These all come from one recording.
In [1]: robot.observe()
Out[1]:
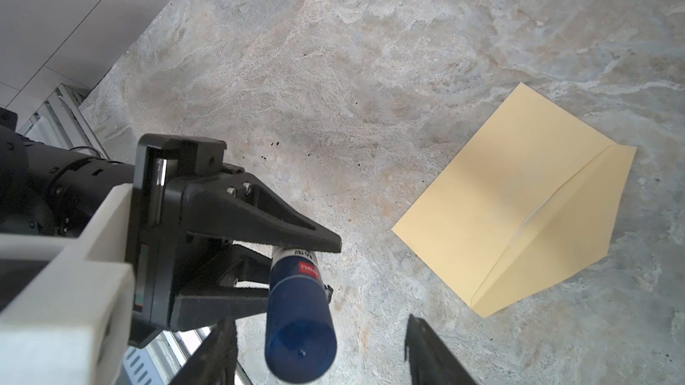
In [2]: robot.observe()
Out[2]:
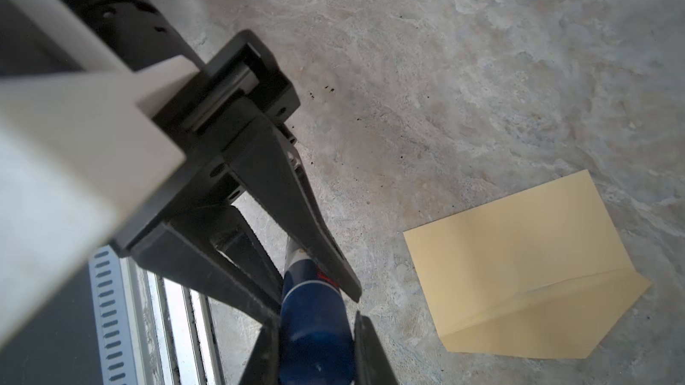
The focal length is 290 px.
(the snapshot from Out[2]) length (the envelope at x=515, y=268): 22.2 centimetres.
